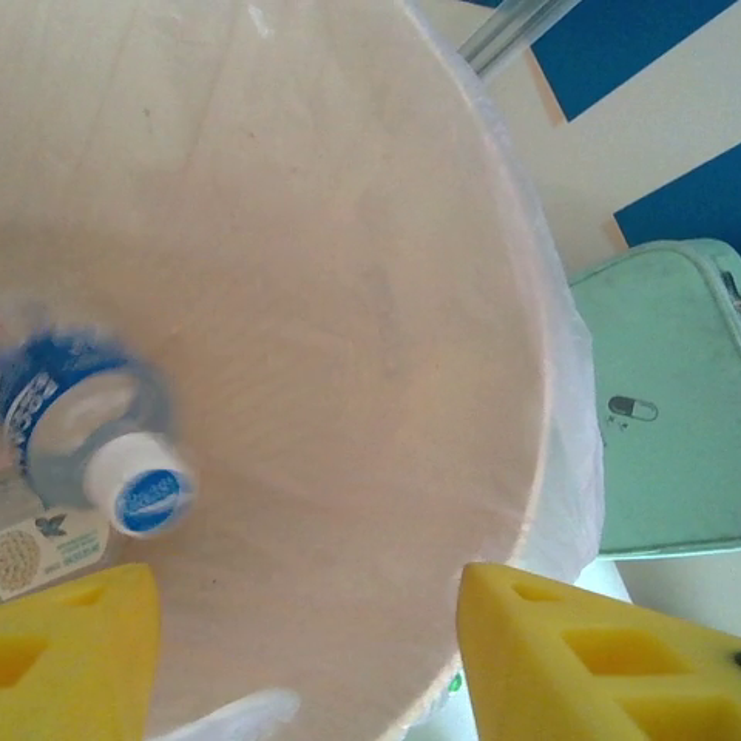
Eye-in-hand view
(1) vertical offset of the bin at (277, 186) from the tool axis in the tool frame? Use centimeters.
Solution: Up: 2.9cm
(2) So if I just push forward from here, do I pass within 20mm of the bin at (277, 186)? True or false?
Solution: False
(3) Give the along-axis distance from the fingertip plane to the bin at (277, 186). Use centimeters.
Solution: 20.5cm
